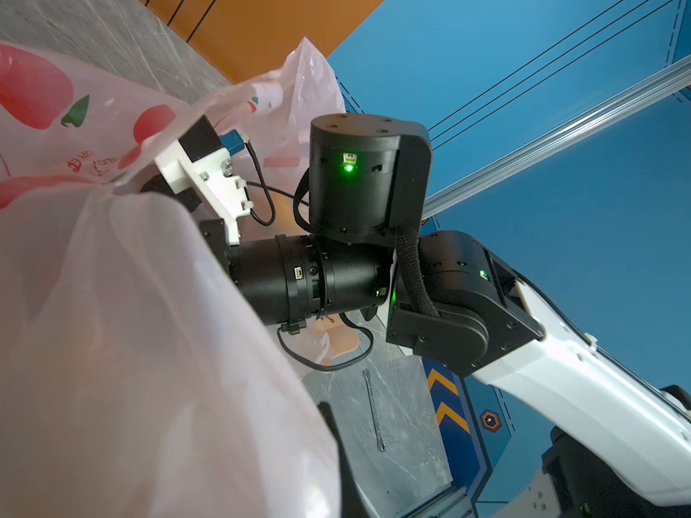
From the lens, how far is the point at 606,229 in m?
0.77

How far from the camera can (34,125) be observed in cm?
18.7

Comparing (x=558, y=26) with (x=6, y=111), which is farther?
(x=558, y=26)

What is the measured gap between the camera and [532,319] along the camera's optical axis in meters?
0.18

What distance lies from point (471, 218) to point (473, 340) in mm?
874

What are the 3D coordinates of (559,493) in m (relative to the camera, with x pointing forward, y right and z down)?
(0.292, 0.195, 0.202)

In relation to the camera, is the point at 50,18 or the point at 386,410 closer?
the point at 50,18

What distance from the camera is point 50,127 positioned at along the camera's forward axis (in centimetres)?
19.8

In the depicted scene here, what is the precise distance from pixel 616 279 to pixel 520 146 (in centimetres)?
40.3

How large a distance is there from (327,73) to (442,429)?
32.95 inches

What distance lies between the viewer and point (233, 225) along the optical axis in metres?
0.19

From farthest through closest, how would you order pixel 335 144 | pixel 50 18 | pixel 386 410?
1. pixel 386 410
2. pixel 50 18
3. pixel 335 144

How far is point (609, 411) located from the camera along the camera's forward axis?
0.20 m

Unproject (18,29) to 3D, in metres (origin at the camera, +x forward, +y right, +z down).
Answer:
(0.264, -0.341, -0.224)

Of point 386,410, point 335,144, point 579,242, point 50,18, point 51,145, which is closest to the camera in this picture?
point 335,144

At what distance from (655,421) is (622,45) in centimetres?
84.3

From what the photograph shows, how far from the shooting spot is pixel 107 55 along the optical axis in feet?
1.12

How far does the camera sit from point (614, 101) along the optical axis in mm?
808

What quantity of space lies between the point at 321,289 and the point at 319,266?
0.01 meters

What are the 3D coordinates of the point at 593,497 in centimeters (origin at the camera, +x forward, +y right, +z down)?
(26.0, 19.8, 17.9)

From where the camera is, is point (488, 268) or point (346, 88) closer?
point (488, 268)

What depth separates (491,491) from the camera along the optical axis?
2.399 feet

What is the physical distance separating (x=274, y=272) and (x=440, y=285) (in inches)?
3.93
